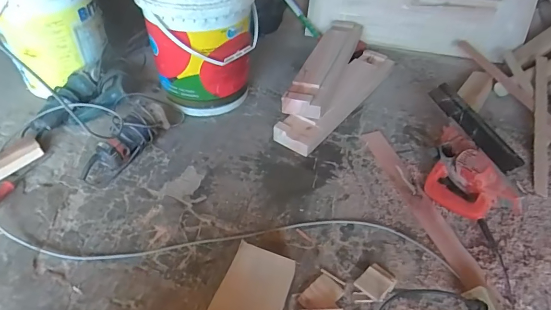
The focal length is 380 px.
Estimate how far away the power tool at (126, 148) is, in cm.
99.4
